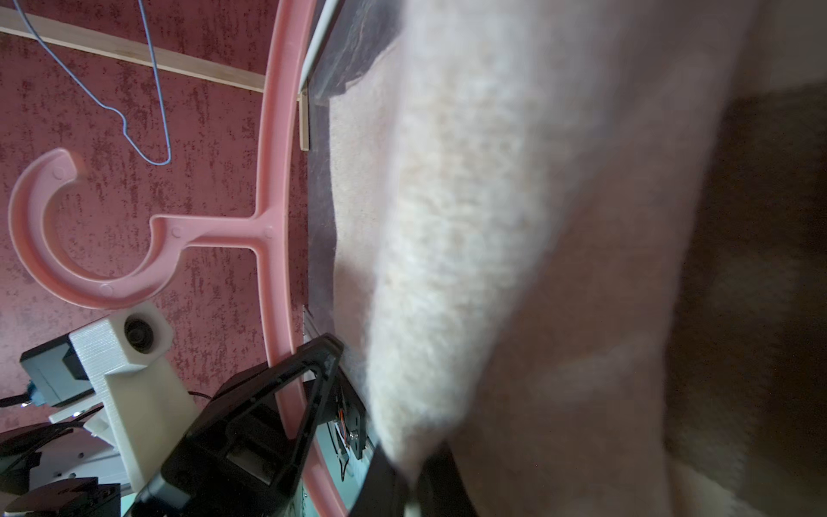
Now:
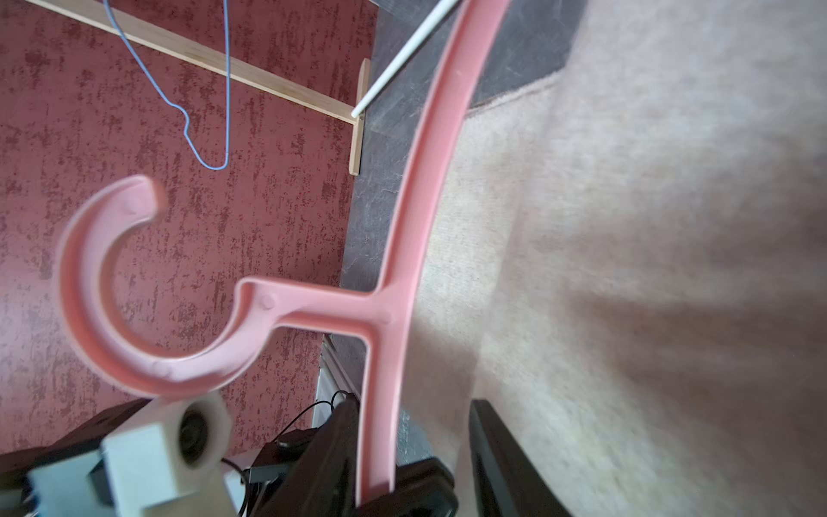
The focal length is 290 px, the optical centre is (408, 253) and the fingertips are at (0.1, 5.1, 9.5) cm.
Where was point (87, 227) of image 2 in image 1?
[28, 195]
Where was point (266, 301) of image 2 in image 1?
[176, 231]
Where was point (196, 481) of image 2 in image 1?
[146, 360]
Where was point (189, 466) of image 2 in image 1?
[138, 351]
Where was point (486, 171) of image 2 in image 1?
[372, 125]
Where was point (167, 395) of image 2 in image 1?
[112, 307]
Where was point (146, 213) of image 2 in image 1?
[70, 176]
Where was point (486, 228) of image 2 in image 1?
[377, 175]
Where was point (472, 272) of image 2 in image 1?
[373, 215]
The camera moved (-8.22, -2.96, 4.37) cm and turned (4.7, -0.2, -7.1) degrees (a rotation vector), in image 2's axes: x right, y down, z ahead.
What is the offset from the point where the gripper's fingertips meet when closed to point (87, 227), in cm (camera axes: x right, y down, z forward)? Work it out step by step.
Match in image 1: (28, 195)
Lens distortion: small
Without the rotation = (28, 195) rotated by (-4.7, 0.2, 7.1) degrees = (46, 174)
Disparity in y = 174 - 227 = -53 px
Pixels from centre = 174 - 253 = -79 px
Depth = (focal length * move down - pixels from centre * move ahead) / disparity = (290 * (-2.96) - (-79) * 4.37) / (-53) = (-858.4 - (-345.23)) / (-53) = -513.17 / (-53) = 9.7 cm
Right of the camera = (x - centre x) * depth / focal length = (87 - 408) * 9.7 / 290 = -10.7 cm
Down from the camera = (y - centre y) * depth / focal length = (227 - 253) * 9.7 / 290 = -0.9 cm
Offset = (right, down, depth) - fingertips = (-10.7, -0.9, 9.7) - (0.1, 5.1, 9.5) = (-10.8, -6.0, 0.2) cm
Between the fingers? no
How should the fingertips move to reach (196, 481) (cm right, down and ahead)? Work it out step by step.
Match in image 1: (146, 360)
Lens distortion: small
Without the rotation = (146, 360) rotated by (-4.7, 0.2, 7.1) degrees = (127, 353)
Disparity in y = 353 - 481 = -128 px
Pixels from centre = 353 - 253 = 100 px
Depth = (focal length * move down - pixels from centre * move ahead) / disparity = (290 * (-2.96) - 100 * 4.37) / (-128) = (-858.4 - 437) / (-128) = -1295.4 / (-128) = 10.1 cm
Right of the camera ~ -7.4 cm
Down from the camera ~ 7.4 cm
Offset = (right, down, depth) - fingertips = (-7.4, 7.4, 10.1) - (0.1, 5.1, 9.5) = (-7.5, 2.3, 0.6) cm
Between the fingers? no
